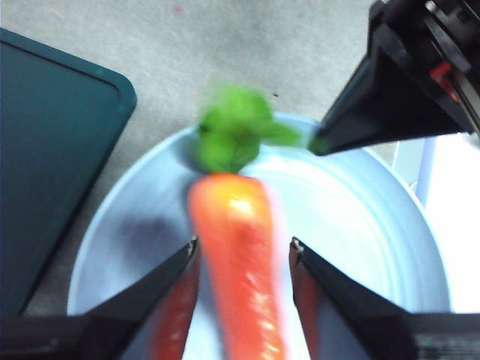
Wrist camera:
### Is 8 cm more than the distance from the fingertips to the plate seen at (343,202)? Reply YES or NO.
NO

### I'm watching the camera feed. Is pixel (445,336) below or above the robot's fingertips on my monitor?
In the photo, pixel (445,336) is below the robot's fingertips.

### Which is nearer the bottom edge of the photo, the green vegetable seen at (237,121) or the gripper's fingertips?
The gripper's fingertips are nearer the bottom of the photo than the green vegetable seen at (237,121).

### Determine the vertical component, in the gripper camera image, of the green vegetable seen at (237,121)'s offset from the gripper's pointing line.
3.2 cm up.

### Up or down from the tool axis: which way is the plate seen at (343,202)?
In the gripper's frame, pointing straight at the plate seen at (343,202) requires the gripper to move down.

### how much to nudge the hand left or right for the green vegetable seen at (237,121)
For the green vegetable seen at (237,121): 0.5 cm to the left.

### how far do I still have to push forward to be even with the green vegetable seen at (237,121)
It's 9.4 cm.

